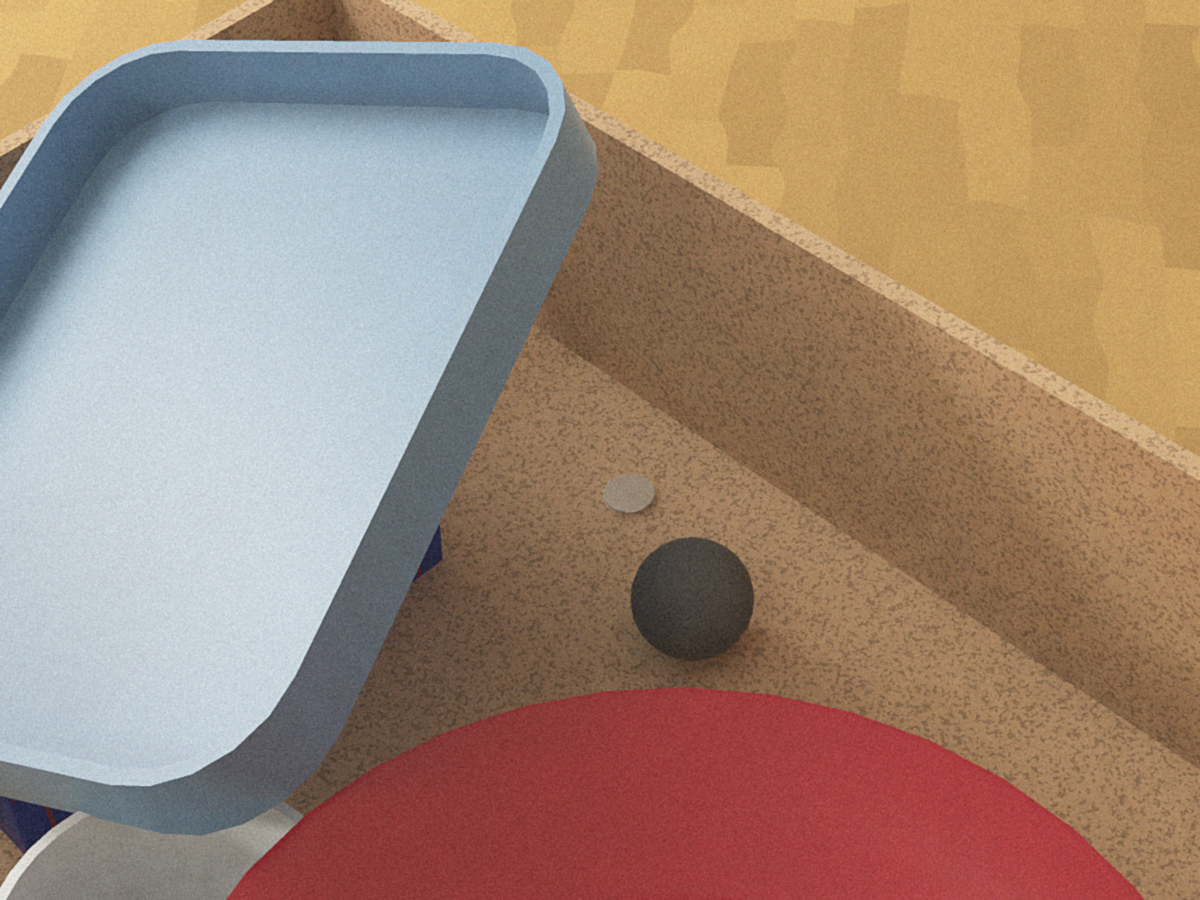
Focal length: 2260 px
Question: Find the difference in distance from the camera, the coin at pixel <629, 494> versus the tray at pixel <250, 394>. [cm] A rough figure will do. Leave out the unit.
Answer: 13

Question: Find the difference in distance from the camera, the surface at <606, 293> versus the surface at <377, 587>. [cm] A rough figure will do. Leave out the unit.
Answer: 22

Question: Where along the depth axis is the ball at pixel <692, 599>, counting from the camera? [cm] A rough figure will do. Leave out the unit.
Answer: 71

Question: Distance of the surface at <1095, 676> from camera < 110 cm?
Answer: yes

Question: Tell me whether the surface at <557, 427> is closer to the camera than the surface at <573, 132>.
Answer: no

